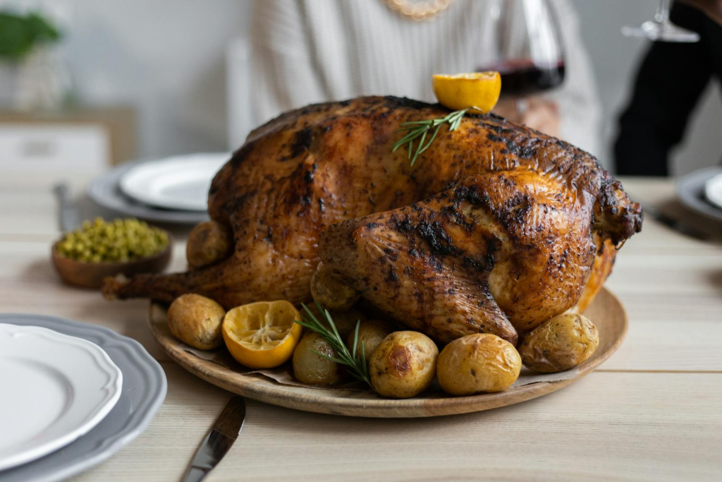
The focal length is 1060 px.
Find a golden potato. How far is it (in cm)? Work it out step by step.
Pixel: (478, 365)
Endpoints: (436, 370), (520, 358)
Size in the image = sqrt((520 - 436)^2 + (370 - 358)^2) = 85 px
Actual size ≈ 5.8 cm
Distance from the camera = focal length * actual size / size in the image = 1060 * 5.8 / 85 = 72.3 cm
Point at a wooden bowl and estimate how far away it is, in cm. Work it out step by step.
Pixel: (106, 267)
Endpoints: (56, 270), (169, 262)
Size in the image = sqrt((169 - 56)^2 + (270 - 262)^2) = 113 px
Actual size ≈ 10.4 cm
Distance from the camera = focal length * actual size / size in the image = 1060 * 10.4 / 113 = 97.6 cm
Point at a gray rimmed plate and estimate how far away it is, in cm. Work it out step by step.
Pixel: (133, 207)
Endpoints: (90, 183), (206, 220)
Size in the image = sqrt((206 - 90)^2 + (220 - 183)^2) = 122 px
Actual size ≈ 13.7 cm
Distance from the camera = focal length * actual size / size in the image = 1060 * 13.7 / 122 = 119.0 cm
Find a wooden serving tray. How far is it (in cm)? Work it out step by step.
Pixel: (390, 408)
Endpoints: (170, 357), (618, 346)
Size in the image = sqrt((618 - 170)^2 + (357 - 346)^2) = 448 px
Actual size ≈ 31.3 cm
Distance from the camera = focal length * actual size / size in the image = 1060 * 31.3 / 448 = 74.1 cm
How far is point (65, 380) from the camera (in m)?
0.718
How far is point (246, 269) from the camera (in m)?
0.847
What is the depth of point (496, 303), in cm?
78.0
